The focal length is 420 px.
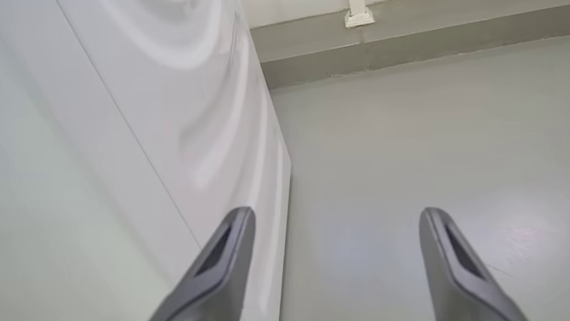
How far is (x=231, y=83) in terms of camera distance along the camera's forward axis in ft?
1.702

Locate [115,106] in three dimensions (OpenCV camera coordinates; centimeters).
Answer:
(-10.4, -3.2, 27.0)

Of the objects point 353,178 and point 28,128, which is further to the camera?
point 353,178

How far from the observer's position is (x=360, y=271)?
1.907 ft

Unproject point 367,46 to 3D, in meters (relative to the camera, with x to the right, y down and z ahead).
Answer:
(0.196, -0.276, 1.022)

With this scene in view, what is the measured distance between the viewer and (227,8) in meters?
0.563

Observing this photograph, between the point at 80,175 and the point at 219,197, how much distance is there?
17.9cm

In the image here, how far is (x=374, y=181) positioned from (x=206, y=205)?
413 millimetres

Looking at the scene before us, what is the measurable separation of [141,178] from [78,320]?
0.136m

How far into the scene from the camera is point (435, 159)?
2.394 feet

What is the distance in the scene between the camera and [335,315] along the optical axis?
535 mm

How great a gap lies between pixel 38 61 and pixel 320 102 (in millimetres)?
808

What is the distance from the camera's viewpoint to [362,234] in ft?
2.084

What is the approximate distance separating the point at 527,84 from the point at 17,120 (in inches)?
35.25

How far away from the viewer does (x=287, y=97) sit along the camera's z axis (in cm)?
105.6

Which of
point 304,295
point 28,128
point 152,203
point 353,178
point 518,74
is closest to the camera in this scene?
point 28,128

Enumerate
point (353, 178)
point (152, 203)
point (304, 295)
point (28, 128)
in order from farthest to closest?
point (353, 178) → point (304, 295) → point (152, 203) → point (28, 128)

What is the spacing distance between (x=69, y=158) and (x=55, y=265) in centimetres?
9.7

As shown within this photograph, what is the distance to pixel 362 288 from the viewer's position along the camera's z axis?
558mm

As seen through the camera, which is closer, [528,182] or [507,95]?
[528,182]

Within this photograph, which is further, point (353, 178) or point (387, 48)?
point (387, 48)

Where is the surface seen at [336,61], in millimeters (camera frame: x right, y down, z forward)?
(124, -243, 1045)

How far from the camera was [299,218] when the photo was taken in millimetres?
698
